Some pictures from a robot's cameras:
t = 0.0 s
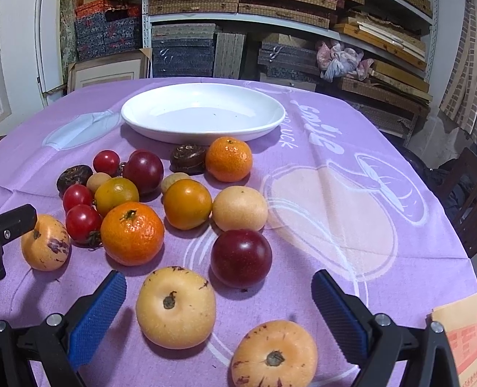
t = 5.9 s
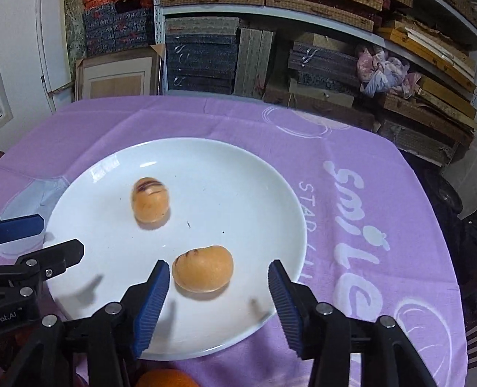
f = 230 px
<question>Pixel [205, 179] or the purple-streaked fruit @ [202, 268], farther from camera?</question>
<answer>Pixel [205, 179].</answer>
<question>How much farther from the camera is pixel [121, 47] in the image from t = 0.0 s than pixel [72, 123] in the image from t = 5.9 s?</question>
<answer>719 millimeters.</answer>
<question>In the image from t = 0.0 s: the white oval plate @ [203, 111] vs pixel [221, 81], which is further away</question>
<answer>Pixel [221, 81].</answer>
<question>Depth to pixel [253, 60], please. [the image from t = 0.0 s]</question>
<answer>Around 1321 millimeters.</answer>
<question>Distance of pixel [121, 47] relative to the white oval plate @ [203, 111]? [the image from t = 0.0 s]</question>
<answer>Around 1342 millimeters.</answer>
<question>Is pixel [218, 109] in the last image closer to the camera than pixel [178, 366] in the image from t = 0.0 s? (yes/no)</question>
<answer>No.</answer>
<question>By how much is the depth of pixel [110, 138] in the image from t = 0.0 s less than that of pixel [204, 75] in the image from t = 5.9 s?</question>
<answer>817 millimeters.</answer>
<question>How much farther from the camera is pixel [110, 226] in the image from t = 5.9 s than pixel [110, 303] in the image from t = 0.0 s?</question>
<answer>128 millimeters.</answer>
